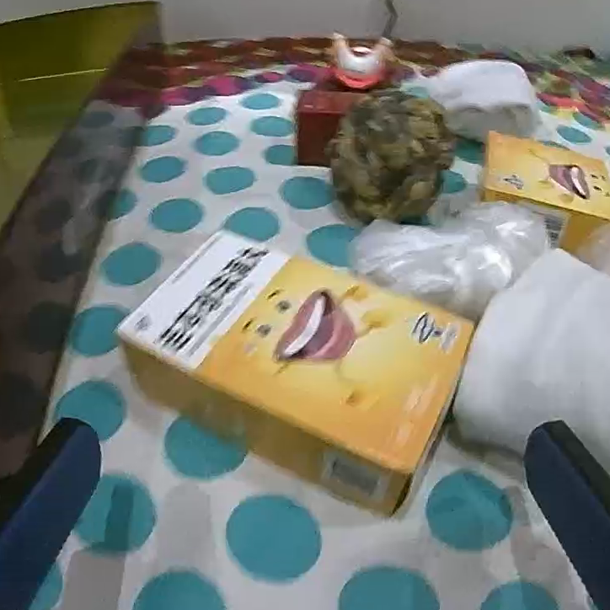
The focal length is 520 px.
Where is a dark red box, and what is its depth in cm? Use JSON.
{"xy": [320, 115], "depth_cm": 23.4}
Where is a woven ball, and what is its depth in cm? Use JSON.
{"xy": [393, 161], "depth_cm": 19.0}
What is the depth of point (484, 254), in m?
0.156
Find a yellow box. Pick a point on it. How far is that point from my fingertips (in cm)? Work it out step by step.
Where the fingertips would meet: pixel (310, 401), depth ≈ 13.1 cm
Yellow box: pixel (295, 360), depth ≈ 12.9 cm
Ahead = object depth - fingertip depth = 12.9 - 13.1 = -0.2 cm
Right of the fingertips ≈ -0.4 cm
Down from the fingertips ≈ -1.1 cm
Straight-line distance = √(ahead² + right² + down²) = √((-0.2)² + (-0.4)² + (-1.1)²) = 1.2 cm
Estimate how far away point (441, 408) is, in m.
0.120
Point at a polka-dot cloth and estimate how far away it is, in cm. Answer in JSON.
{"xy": [286, 537], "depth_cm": 12.1}
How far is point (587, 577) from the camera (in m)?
0.072
